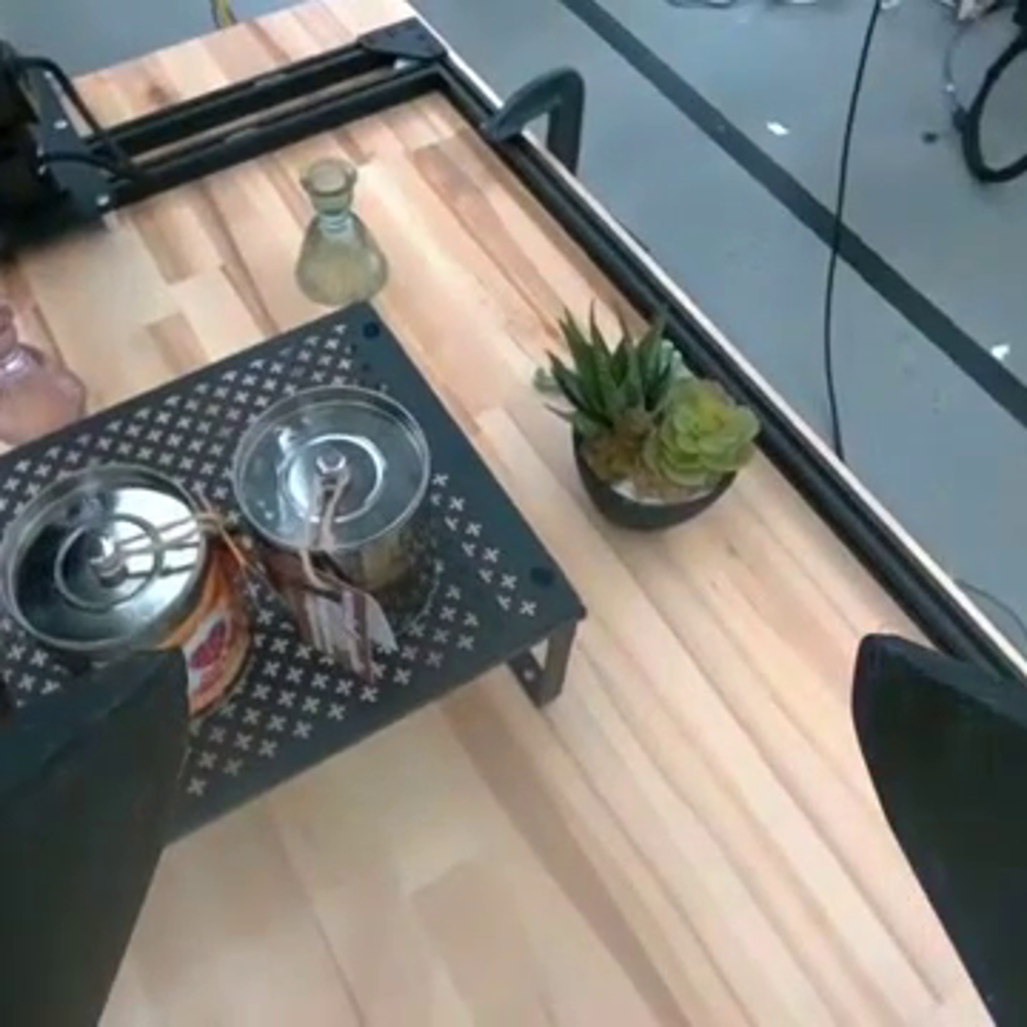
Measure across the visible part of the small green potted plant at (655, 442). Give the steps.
True size ≈ 11.9 cm
Endpoints: (571, 360), (714, 499)
Apparent size = √((714 - 571)² + (499 - 360)²) = 199 px
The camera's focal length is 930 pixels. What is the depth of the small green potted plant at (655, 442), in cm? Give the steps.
Distance from the camera = focal length · true size / apparent size = 930 · 11.9 / 199 = 55.6 cm
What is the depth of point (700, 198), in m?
2.085
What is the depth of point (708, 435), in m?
0.540
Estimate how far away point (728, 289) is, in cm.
193.3
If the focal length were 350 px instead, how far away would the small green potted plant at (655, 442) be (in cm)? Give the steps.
Distance from the camera = focal length · true size / apparent size = 350 · 11.9 / 199 = 20.9 cm
